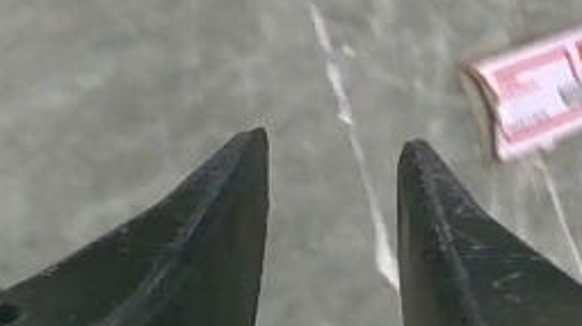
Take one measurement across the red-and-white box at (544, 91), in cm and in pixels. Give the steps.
Physical size ≈ 3.9 cm
Edge pixels: (529, 45), (560, 139)
Size in the image = √((560 - 529)² + (139 - 45)²) = 99 px
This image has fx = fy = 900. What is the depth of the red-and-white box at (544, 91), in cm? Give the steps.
Distance = focal length × physical size / size in the image = 900 × 3.9 / 99 = 35.5 cm
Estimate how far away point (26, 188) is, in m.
0.278
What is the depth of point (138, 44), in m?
0.299
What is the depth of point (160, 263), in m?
0.090
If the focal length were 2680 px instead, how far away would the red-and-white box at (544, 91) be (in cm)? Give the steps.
Distance = focal length × physical size / size in the image = 2680 × 3.9 / 99 = 105.6 cm
